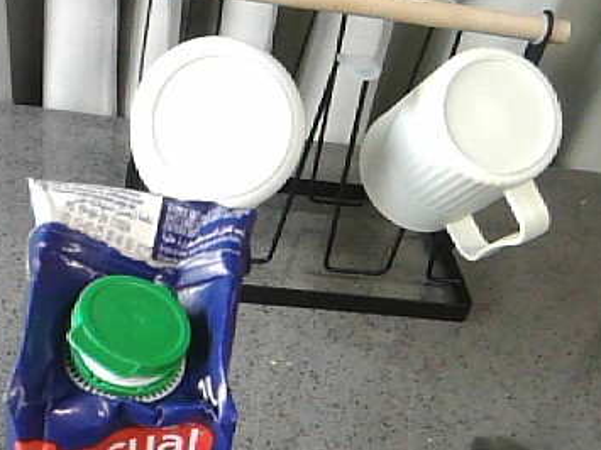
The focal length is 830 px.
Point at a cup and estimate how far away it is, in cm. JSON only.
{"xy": [466, 142], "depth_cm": 42.4}
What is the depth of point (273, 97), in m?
0.402
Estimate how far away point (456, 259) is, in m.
0.583
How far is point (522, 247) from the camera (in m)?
0.610
